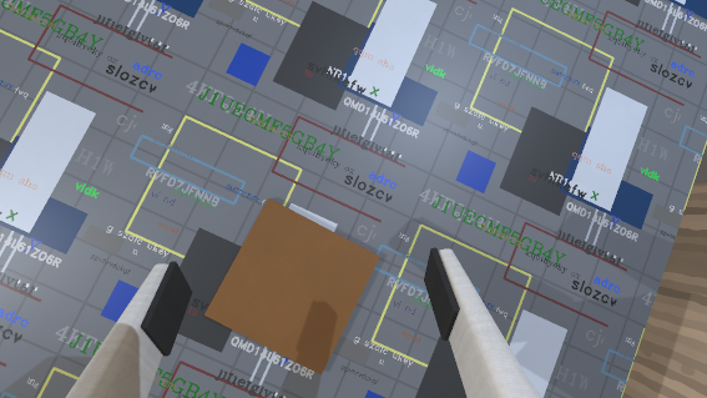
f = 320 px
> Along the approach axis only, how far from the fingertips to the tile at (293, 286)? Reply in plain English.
3.8 centimetres ahead.
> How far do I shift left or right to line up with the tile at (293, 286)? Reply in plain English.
Approximately 1.2 centimetres to the left.
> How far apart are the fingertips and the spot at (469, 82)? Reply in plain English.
15.8 centimetres away.
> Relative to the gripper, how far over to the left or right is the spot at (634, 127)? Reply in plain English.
Best guess: 20.3 centimetres to the right.
